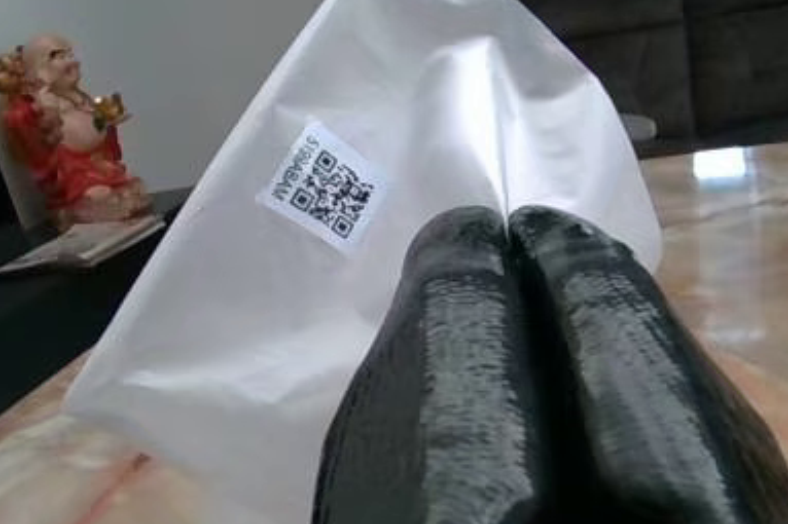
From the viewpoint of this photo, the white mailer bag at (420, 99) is 5 inches away.
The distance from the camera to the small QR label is 5 inches.
